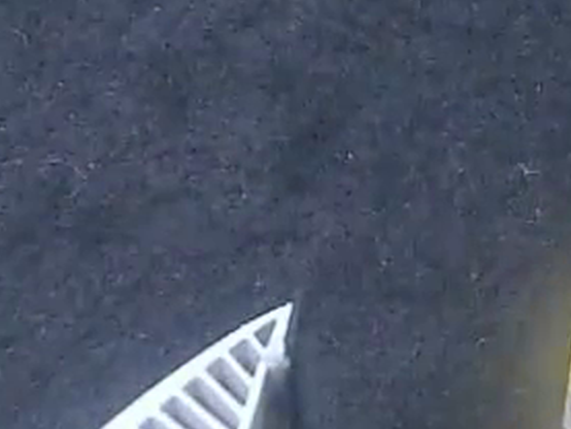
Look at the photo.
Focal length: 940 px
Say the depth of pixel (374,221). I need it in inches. About 7.4 in.
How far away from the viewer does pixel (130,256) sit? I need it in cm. Somewhere near 18.1 cm.
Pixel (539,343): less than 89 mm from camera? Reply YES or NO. NO
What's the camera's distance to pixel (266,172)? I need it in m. The depth is 0.190 m.
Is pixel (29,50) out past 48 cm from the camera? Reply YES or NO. NO
